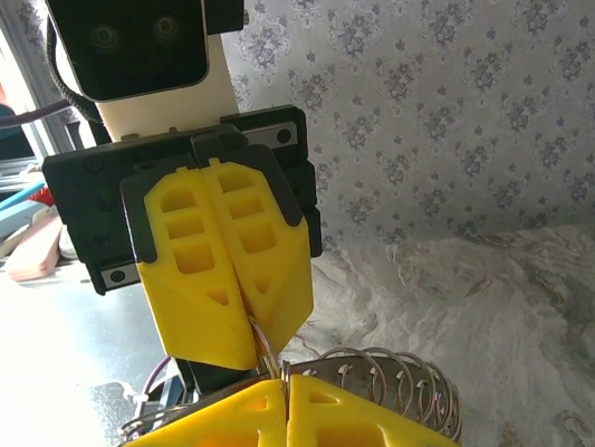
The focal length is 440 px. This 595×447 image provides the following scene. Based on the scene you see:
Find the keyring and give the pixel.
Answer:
(392,376)

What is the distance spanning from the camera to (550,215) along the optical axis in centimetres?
72.2

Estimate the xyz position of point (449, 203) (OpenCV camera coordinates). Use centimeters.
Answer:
(24.0, -3.1, 70.1)

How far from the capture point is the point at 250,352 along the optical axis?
0.111m

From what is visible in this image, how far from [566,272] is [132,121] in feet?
1.942

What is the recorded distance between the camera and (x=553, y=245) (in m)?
0.626

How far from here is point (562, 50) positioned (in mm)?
589

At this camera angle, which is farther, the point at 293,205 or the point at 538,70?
the point at 538,70

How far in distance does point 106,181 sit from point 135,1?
0.200 ft

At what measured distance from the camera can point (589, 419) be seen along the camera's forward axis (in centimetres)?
40.3

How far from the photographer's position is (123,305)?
0.606m

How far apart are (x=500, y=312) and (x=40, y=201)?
0.812 meters

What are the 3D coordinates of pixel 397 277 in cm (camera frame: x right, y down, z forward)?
(13.7, 7.4, 60.1)

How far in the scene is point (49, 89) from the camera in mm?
573

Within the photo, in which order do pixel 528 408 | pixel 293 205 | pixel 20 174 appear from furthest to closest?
pixel 20 174 > pixel 528 408 > pixel 293 205

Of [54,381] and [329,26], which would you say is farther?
[329,26]

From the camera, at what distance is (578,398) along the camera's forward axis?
422 mm

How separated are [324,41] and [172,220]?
50.3cm
